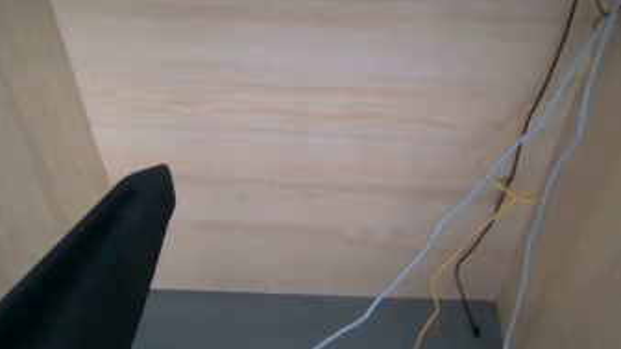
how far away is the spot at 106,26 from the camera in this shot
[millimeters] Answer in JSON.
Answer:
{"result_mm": 896}
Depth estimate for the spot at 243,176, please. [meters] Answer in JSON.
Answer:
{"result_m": 1.064}
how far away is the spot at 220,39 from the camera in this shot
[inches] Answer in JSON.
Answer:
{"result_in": 35.2}
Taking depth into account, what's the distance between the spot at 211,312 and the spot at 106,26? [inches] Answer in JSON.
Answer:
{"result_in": 23.5}
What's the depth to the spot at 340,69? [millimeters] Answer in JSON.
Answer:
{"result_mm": 909}
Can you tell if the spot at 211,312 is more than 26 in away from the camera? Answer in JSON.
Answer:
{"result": true}
